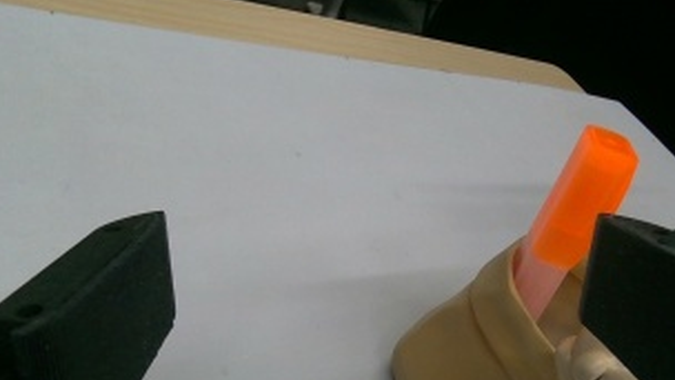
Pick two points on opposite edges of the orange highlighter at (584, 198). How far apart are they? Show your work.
Physical span ≈ 6.0 cm
Endpoints: (525, 306), (618, 137)
Span in pixels = √((618 - 525)² + (306 - 137)²) = 193 px
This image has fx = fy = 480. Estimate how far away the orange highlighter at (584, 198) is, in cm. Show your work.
Distance from the camera = focal length · physical span / span in pixels = 480 · 6.0 / 193 = 14.9 cm
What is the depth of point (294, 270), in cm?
22.9
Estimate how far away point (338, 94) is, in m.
0.34
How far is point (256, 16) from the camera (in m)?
0.40
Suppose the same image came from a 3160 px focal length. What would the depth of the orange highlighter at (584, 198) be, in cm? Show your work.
Distance from the camera = focal length · physical span / span in pixels = 3160 · 6.0 / 193 = 98.2 cm
